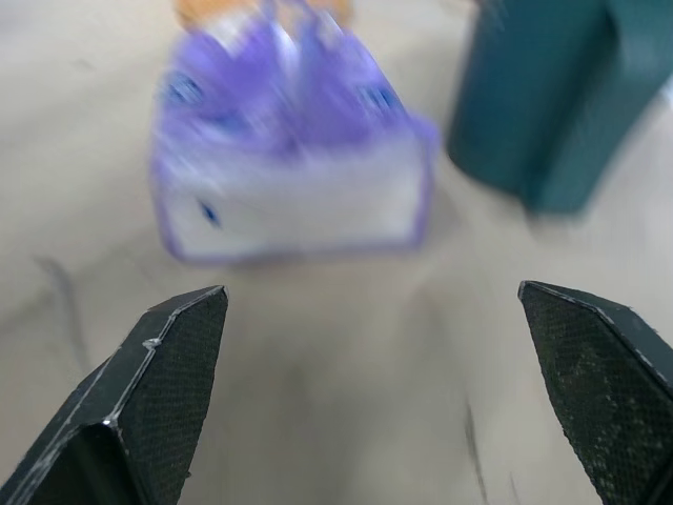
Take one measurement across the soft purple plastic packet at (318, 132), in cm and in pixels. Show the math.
Real span ≈ 9.3 cm
Endpoints: (154, 132), (434, 132)
Span in the image = 434 - 154 = 280 px
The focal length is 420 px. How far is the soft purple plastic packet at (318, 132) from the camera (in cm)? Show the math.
Depth = focal length * real span / span in the image = 420 * 9.3 / 280 = 14.0 cm
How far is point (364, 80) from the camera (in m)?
0.147
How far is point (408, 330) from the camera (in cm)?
14.0
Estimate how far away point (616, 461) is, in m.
0.066
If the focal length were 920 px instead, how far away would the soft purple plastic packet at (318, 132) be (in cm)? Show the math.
Depth = focal length * real span / span in the image = 920 * 9.3 / 280 = 30.6 cm
